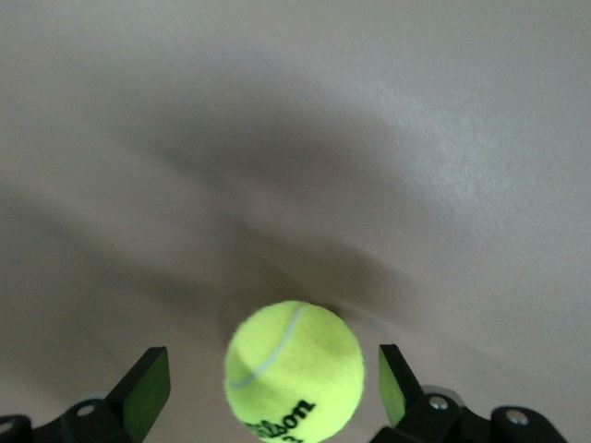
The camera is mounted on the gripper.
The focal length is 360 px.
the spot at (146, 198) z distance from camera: 8.1 in
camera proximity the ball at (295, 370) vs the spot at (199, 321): the ball at (295, 370)
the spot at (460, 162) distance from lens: 7.0 in
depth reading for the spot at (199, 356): 8.8 in
